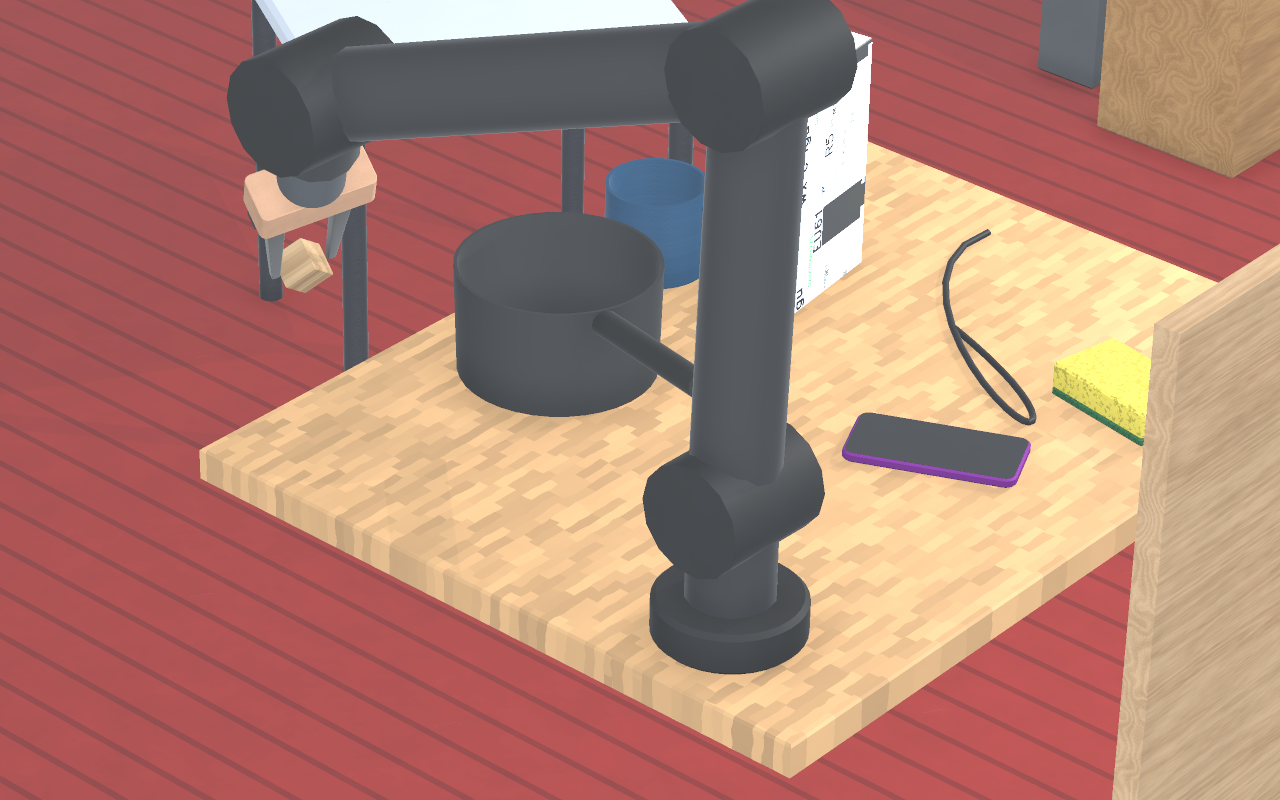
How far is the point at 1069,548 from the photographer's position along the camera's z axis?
11.363ft

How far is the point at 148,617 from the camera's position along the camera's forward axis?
484.5 centimetres

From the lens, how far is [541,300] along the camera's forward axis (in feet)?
12.287

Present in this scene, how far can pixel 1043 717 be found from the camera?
15.473 feet

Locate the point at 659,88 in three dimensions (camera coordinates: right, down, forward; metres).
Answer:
(0.013, -0.214, 3.110)

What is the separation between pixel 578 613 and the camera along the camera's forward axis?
3.374 m

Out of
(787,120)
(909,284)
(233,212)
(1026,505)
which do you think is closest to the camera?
(787,120)

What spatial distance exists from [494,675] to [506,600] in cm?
138.4

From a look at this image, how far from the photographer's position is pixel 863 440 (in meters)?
3.578

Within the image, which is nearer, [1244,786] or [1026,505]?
[1244,786]

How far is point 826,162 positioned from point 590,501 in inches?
15.78

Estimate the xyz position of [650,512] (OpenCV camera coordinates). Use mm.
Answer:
(8, 82, 3289)

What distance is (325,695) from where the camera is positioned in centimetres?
472.6

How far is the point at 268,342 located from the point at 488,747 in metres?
0.863

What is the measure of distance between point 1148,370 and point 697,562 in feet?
1.754

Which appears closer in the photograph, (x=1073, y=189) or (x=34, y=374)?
(x=34, y=374)

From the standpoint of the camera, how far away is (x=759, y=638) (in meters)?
3.293
